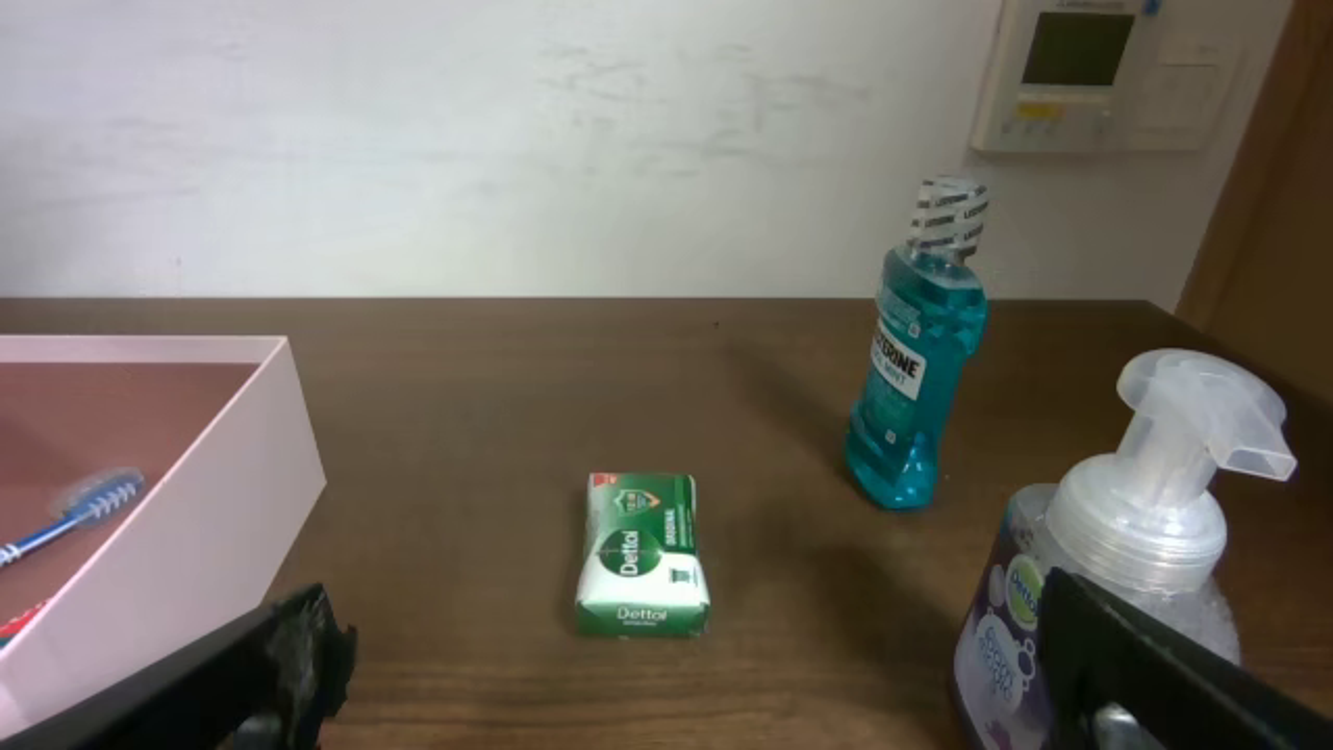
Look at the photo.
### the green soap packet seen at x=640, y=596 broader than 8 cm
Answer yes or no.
no

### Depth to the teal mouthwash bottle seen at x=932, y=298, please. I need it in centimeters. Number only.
32.8

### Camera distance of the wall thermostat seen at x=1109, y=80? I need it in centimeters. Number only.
56.4

